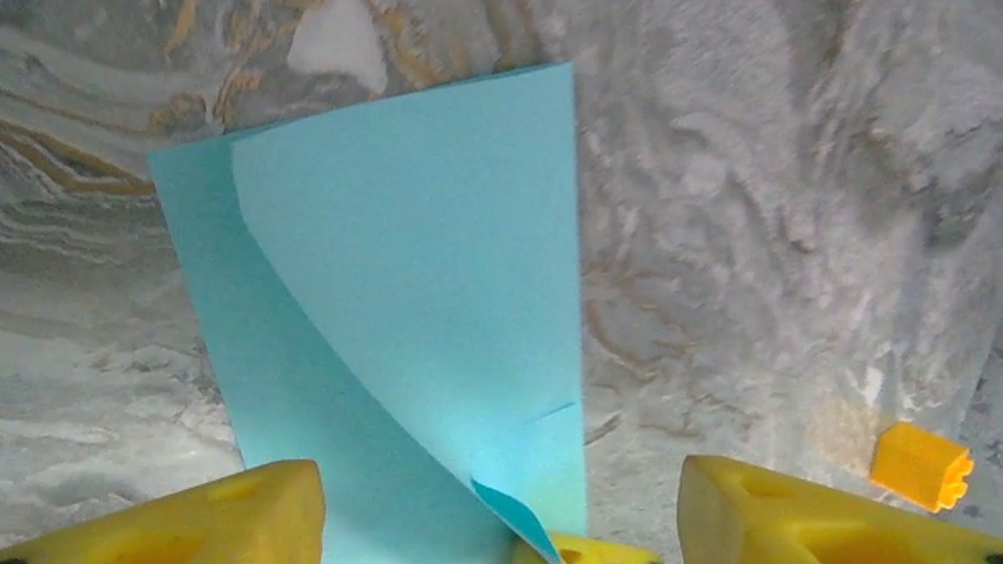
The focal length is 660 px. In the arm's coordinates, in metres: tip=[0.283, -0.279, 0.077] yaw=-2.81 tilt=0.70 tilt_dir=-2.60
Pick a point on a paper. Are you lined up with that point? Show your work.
Paper: pixel (378, 252)
Where the gripper would land if lowered vertically: (308, 340)
Error right in the image ≈ 0.019 m
Error up in the image ≈ 0.017 m
Image right, in the arm's axes = (cos(yaw), sin(yaw)) = (cos(-2.81), sin(-2.81)) = (-0.946, -0.326)
Image up, in the arm's axes = (-sin(yaw), cos(yaw)) = (0.326, -0.946)
Move = error right · image right + error up · image up = 0.019 · (-0.946, -0.326) + 0.017 · (0.326, -0.946) = (-0.012, -0.022) m
Target = tip + move = (0.283, -0.279) + (-0.012, -0.022) = (0.271, -0.301) m
Distance to move = √((-0.012)² + (-0.022)²) = 0.025 m
Lined up (within 0.02 m)? 0.025 ≥ 0.02, so no
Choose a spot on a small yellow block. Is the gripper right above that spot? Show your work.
Small yellow block: pixel (919, 465)
Where the gripper would land if lowered vertically: (308, 340)
Error right in the image ≈ 0.352 m
Error up in the image ≈ -0.181 m
Image right, in the arm's axes = (cos(yaw), sin(yaw)) = (cos(-2.81), sin(-2.81)) = (-0.946, -0.326)
Image up, in the arm's axes = (-sin(yaw), cos(yaw)) = (0.326, -0.946)
Move = error right · image right + error up · image up = 0.352 · (-0.946, -0.326) + (-0.181) · (0.326, -0.946) = (-0.392, 0.056) m
Target = tip + move = (0.283, -0.279) + (-0.392, 0.056) = (-0.109, -0.223) m
Distance to move = √((-0.392)² + 0.056²) = 0.396 m
Lined up (within 0.02 m)? 0.396 ≥ 0.02, so no
